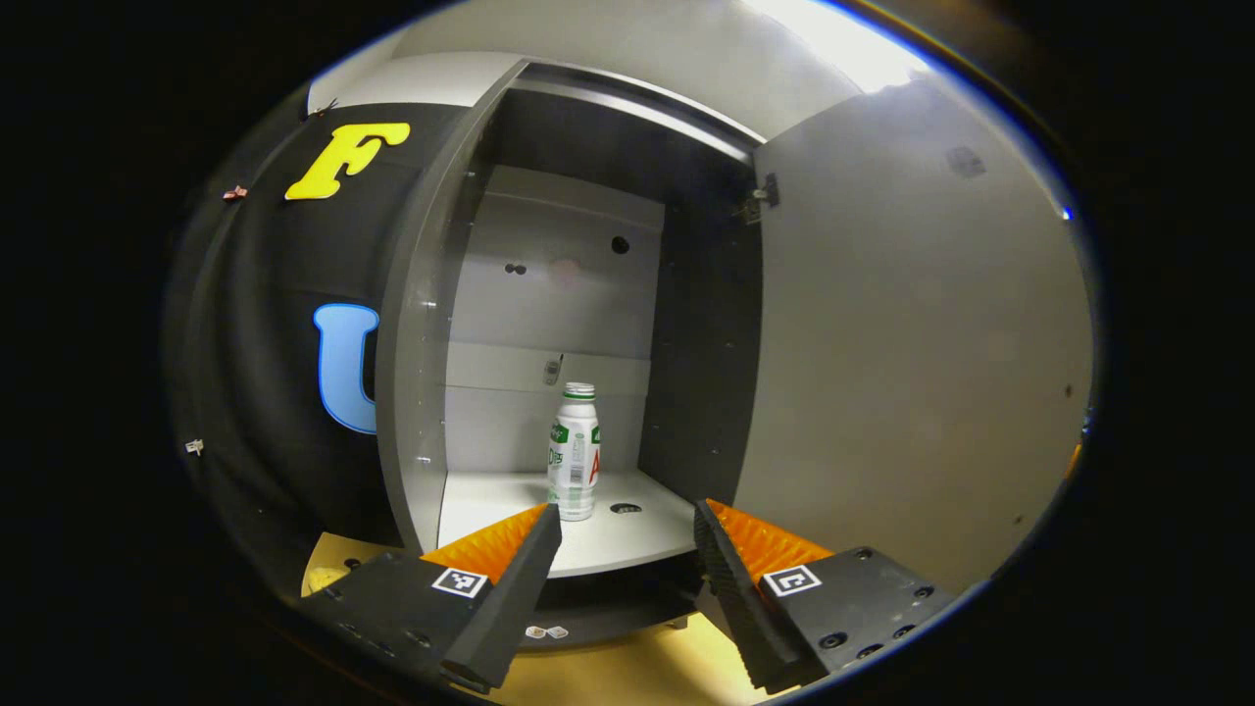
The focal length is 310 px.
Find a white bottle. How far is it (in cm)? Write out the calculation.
Pixel: (574, 454)
Edges: (551, 451), (599, 453)
Apparent size = sqrt((599 - 551)^2 + (453 - 451)^2) = 48 px
Real size: about 6.0 cm
Depth = focal length * real size / apparent size = 310 * 6.0 / 48 = 38.8 cm
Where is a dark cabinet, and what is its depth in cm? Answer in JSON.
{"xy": [422, 323], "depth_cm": 23.4}
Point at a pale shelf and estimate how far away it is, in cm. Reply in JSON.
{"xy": [609, 536], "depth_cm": 32.9}
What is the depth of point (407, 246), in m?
0.16
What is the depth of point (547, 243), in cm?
50.4
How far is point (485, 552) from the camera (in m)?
0.09
